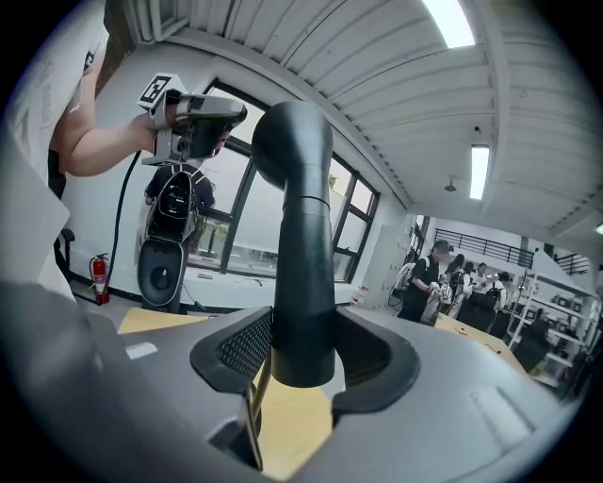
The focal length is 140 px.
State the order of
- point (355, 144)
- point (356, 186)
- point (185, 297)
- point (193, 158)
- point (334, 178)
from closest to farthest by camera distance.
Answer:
1. point (193, 158)
2. point (185, 297)
3. point (355, 144)
4. point (334, 178)
5. point (356, 186)

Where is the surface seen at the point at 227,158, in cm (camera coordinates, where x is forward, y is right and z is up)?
(142.2, -87.6, 91.9)

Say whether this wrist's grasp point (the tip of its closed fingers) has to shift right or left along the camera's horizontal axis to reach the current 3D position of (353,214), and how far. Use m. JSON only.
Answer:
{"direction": "right", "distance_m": 1.008}

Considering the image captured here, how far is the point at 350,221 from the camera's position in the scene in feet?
8.86

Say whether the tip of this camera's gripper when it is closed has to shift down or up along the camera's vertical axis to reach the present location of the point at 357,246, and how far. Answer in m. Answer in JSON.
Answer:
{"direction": "down", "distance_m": 0.137}

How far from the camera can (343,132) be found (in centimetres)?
169.7

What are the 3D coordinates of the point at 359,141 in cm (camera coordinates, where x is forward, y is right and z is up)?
(181.2, 84.7, 145.1)

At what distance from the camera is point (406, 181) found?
252.3 centimetres

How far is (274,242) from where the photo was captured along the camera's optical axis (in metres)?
2.01

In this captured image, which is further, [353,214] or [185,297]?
[353,214]

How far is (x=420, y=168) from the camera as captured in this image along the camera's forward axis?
1.92 meters

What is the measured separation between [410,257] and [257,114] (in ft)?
14.75

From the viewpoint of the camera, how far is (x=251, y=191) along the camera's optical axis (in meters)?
1.67

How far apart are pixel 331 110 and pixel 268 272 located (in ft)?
7.82

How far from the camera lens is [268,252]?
1998 millimetres

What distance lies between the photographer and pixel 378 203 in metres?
2.97

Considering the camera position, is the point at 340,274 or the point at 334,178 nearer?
the point at 334,178

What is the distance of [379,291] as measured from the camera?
8.119 feet

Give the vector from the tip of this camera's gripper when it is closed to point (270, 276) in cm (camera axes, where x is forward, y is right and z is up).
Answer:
(192.3, -46.4, -52.0)

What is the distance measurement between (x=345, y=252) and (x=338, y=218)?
2.377ft

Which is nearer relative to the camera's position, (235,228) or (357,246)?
(235,228)

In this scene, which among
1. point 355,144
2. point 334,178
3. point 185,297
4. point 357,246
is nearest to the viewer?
point 185,297

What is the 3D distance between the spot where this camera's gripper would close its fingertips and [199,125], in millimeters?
292

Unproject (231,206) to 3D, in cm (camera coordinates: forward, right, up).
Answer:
(157.3, -85.2, 37.9)

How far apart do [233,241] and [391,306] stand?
3.85 meters

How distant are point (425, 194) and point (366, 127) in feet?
7.28

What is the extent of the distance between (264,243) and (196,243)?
0.87 meters
